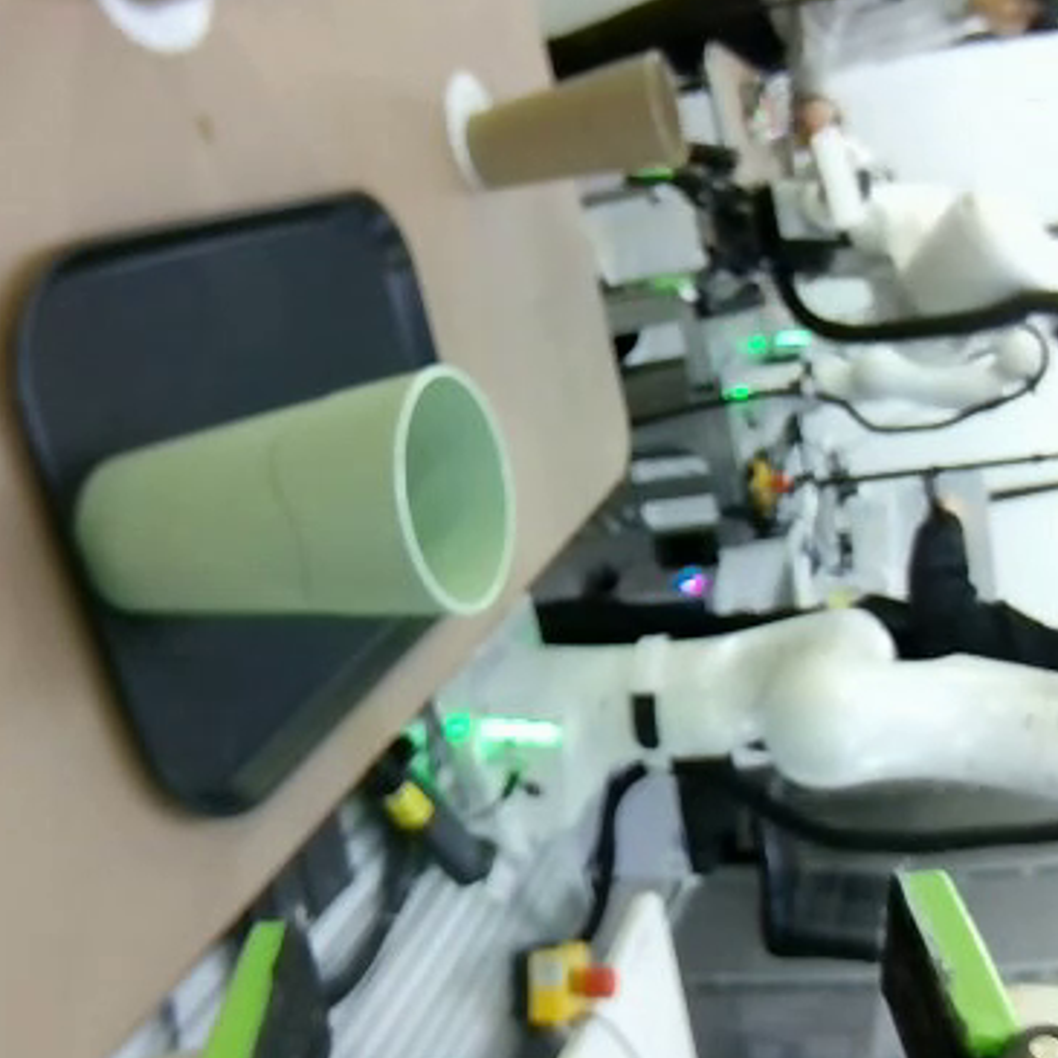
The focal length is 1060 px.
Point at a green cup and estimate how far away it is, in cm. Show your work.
Position in the image: (297, 497)
Edges: (287, 404), (295, 615)
Size in the image = sqrt((295 - 287)^2 + (615 - 404)^2) = 211 px
Real size ≈ 7.5 cm
Depth = focal length * real size / size in the image = 1060 * 7.5 / 211 = 37.7 cm
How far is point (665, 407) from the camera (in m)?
2.24
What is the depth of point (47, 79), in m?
0.39
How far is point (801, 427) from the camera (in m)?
2.58
